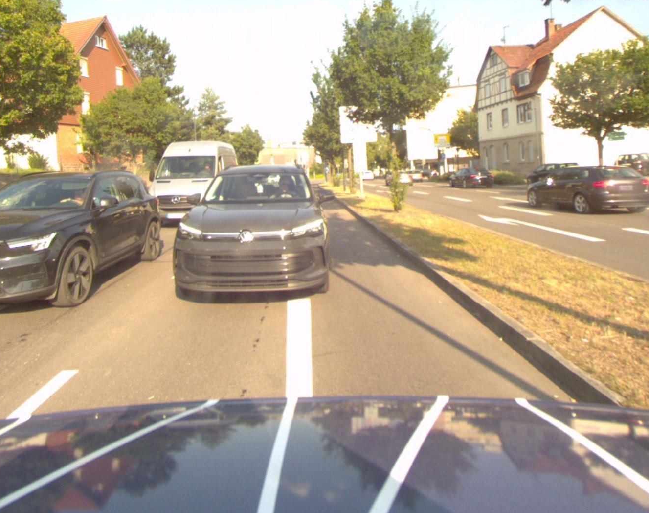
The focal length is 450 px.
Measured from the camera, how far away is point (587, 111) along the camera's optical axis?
23.1 metres

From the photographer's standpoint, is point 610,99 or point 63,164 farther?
point 63,164

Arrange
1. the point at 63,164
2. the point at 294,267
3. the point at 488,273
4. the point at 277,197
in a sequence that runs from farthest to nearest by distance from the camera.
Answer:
the point at 63,164 → the point at 277,197 → the point at 488,273 → the point at 294,267

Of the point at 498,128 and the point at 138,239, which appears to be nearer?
the point at 138,239

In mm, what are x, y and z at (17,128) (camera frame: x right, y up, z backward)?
(-11595, 4721, -15424)

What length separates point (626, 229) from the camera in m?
11.2

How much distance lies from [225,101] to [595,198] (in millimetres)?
44250

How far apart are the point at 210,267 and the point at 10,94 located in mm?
14226

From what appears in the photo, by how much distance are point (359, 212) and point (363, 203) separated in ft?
12.1

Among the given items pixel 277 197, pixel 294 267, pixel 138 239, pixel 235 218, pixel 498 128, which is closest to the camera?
pixel 294 267

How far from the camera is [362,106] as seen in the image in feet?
45.6

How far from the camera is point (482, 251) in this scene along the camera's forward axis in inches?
317

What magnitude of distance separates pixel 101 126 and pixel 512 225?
2120 centimetres

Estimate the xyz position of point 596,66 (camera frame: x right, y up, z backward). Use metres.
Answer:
(12.87, 9.00, -20.81)

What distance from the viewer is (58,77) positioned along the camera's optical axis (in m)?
14.8

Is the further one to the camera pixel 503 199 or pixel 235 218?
pixel 503 199

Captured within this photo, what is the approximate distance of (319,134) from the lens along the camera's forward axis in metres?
33.2

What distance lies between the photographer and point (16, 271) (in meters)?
4.50

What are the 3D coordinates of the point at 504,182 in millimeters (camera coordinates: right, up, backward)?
(12767, 5420, -32399)

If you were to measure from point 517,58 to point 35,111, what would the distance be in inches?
1425

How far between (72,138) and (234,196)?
3066cm

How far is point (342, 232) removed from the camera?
11765mm

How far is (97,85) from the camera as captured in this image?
108 feet
